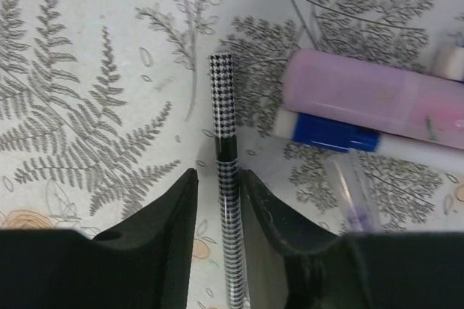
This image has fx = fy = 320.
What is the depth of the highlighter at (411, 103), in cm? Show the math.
Actual size ≈ 2.3 cm
Endpoints: (405, 136), (418, 74)
Size in pixels = √((418 - 405)² + (136 - 74)²) = 63 px
Distance from the camera = focal length × actual size / size in pixels = 320 × 2.3 / 63 = 11.7 cm
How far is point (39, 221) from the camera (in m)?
0.180
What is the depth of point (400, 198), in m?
0.144
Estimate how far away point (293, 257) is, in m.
0.044
